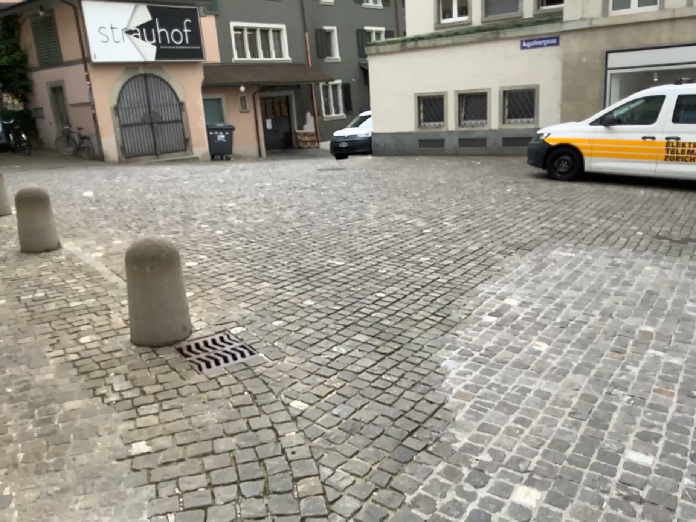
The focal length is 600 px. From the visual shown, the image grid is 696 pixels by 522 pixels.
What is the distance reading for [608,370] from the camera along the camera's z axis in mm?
3544

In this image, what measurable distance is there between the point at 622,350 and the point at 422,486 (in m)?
2.08

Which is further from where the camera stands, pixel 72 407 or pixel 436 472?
pixel 72 407

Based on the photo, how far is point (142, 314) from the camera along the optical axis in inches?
149

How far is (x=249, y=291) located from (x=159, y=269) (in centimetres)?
110

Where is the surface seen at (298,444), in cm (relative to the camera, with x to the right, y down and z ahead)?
(-23, 83, 269)

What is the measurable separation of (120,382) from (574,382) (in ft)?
8.34

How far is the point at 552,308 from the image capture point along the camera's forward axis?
15.3 ft

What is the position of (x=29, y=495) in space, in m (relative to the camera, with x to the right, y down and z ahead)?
(-1.25, 0.92, 2.33)

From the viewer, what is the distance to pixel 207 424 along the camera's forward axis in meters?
2.86

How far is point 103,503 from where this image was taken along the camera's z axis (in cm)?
228

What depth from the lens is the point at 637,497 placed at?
94.7 inches

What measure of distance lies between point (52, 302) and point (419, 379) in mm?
3031

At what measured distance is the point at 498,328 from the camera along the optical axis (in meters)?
4.18

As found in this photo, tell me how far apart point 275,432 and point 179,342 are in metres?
1.33

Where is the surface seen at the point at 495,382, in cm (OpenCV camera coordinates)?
(82, 67, 334)

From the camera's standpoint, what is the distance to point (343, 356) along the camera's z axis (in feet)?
11.9

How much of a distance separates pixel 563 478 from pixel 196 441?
1604 millimetres

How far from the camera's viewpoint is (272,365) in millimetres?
3488
